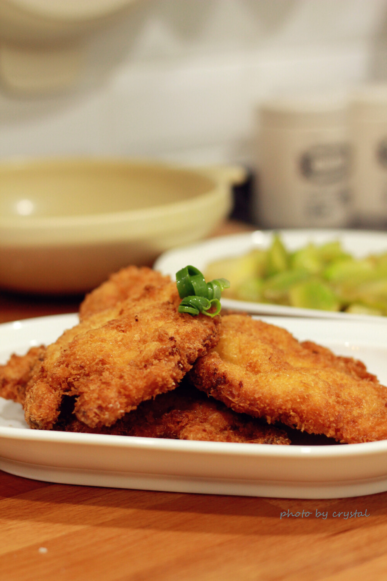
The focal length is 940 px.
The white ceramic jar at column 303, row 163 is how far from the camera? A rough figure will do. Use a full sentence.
The distance between the lens and the white ceramic jar at column 303, row 163 is 1002 mm.

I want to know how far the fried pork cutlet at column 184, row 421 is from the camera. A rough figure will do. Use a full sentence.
The depth of the fried pork cutlet at column 184, row 421 is 530 mm.

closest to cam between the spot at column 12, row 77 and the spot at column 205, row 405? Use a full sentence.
Of the spot at column 12, row 77 and the spot at column 205, row 405, nearest the camera position is the spot at column 205, row 405.

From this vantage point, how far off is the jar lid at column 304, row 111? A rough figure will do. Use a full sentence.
The z-distance from the camera to the jar lid at column 304, row 111 is 985 mm.

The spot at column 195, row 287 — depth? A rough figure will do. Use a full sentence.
The spot at column 195, row 287 lies at roughly 541 mm from the camera.

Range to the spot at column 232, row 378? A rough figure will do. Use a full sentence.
The camera's distance to the spot at column 232, row 378 comes out to 523 mm.

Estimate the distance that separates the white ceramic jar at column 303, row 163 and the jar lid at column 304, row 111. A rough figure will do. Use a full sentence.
The distance of the white ceramic jar at column 303, row 163 from the jar lid at column 304, row 111 is about 55 mm.

